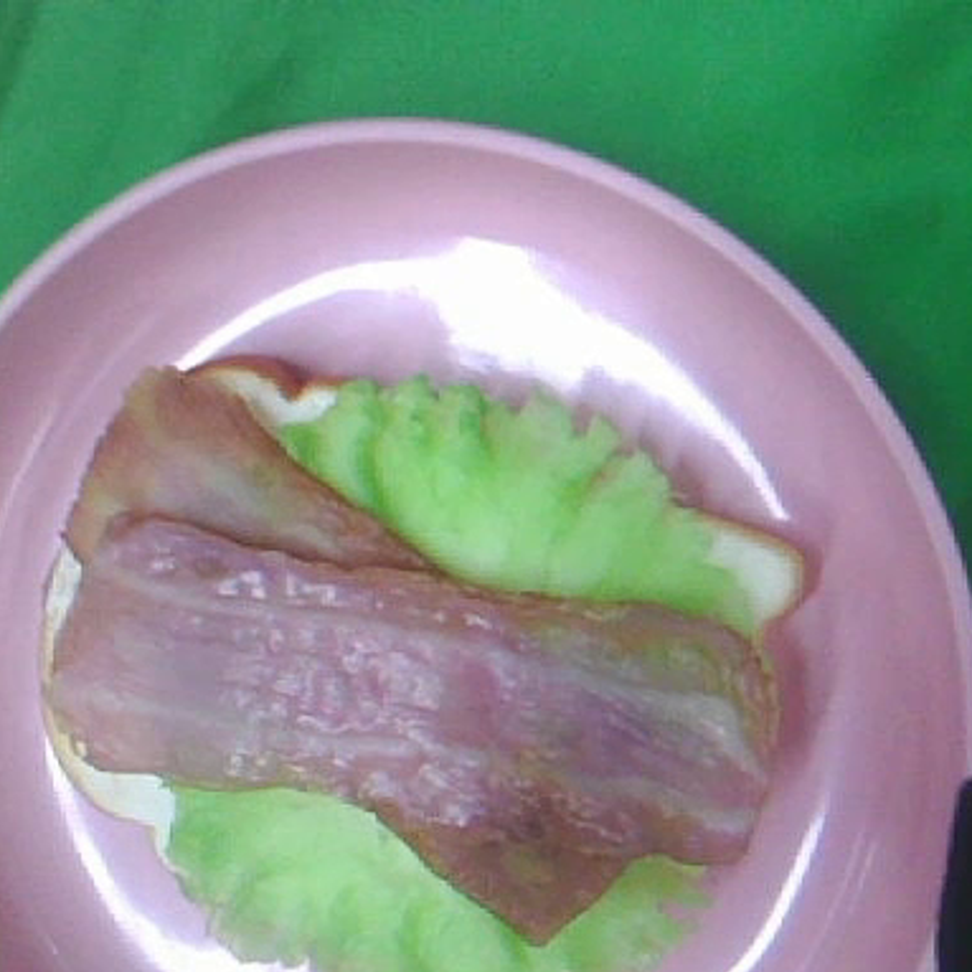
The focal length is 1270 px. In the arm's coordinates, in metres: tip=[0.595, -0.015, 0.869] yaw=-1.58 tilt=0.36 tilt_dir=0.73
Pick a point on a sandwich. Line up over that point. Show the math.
Sandwich: pixel (414, 661)
Where the gripper would land: (569, 690)
Gap right in the image ≈ -0.027 m
Gap up in the image ≈ 0.004 m
Image right, in the arm's axes = (cos(yaw), sin(yaw)) = (cos(-1.58), sin(-1.58)) = (-0.009, -1.000)
Image up, in the arm's axes = (-sin(yaw), cos(yaw)) = (1.000, -0.009)
Move = gap right × image right + gap up × image up = -0.027 × (-0.009, -1.000) + 0.004 × (1.000, -0.009) = (0.004, 0.027) m
Target = tip + move = (0.595, -0.015) + (0.004, 0.027) = (0.599, 0.012) m
Distance to move = √(0.004² + 0.027²) = 0.027 m
Lined up before moving (within 0.02 m)? 0.027 ≥ 0.02, so no
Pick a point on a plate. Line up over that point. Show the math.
Plate: pixel (392, 247)
Where the gripper would land: (569, 690)
Gap right in the image ≈ -0.038 m
Gap up in the image ≈ 0.078 m
Image right, in the arm's axes = (cos(yaw), sin(yaw)) = (cos(-1.58), sin(-1.58)) = (-0.009, -1.000)
Image up, in the arm's axes = (-sin(yaw), cos(yaw)) = (1.000, -0.009)
Move = gap right × image right + gap up × image up = -0.038 × (-0.009, -1.000) + 0.078 × (1.000, -0.009) = (0.078, 0.037) m
Target = tip + move = (0.595, -0.015) + (0.078, 0.037) = (0.673, 0.022) m
Distance to move = √(0.078² + 0.037²) = 0.086 m
Lined up before moving (within 0.02 m)? 0.086 ≥ 0.02, so no
